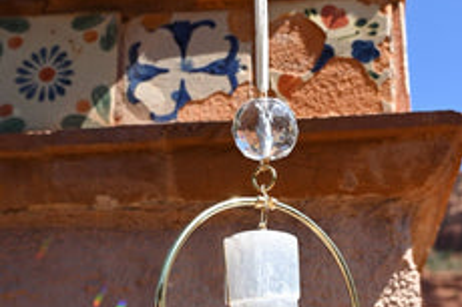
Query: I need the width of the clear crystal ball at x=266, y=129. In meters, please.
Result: about 0.027 m
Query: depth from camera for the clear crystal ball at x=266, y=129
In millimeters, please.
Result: about 483 mm
